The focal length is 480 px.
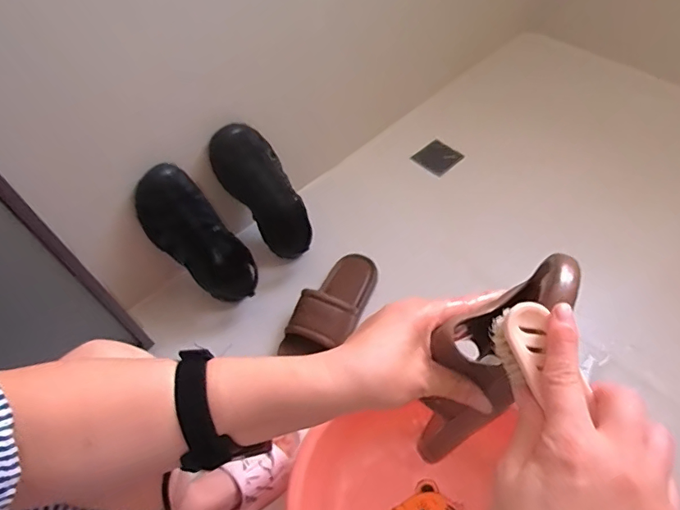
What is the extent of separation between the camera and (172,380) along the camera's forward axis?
312 mm

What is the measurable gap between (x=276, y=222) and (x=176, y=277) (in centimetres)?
27.6

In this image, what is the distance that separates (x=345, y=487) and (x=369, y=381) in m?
0.488

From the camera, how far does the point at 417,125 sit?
1243 mm

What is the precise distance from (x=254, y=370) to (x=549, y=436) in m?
0.182

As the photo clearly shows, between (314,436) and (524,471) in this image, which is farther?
(314,436)

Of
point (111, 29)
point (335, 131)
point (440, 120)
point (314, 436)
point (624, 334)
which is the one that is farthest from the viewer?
point (335, 131)

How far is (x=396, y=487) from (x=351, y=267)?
416 mm

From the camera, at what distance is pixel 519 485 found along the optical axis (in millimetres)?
244

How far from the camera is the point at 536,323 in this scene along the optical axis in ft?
0.968

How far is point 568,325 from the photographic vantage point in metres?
0.283

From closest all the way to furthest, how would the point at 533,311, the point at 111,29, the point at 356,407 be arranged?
the point at 533,311 < the point at 356,407 < the point at 111,29

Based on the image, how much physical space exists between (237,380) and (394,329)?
11.5 centimetres

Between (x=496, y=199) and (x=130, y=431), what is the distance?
1019 millimetres

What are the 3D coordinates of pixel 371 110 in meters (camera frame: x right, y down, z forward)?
(0.115, -0.534, 1.777)

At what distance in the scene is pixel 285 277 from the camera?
3.317ft

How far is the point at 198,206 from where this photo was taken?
0.872 metres

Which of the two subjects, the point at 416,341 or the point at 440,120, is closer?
the point at 416,341

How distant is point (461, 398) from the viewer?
34.7cm

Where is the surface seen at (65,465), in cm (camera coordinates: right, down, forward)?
(-16.9, 12.9, 28.9)

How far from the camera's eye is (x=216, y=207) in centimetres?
99.9

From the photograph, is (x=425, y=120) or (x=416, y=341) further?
(x=425, y=120)

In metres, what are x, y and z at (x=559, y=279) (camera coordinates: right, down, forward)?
(0.152, 0.017, 0.331)
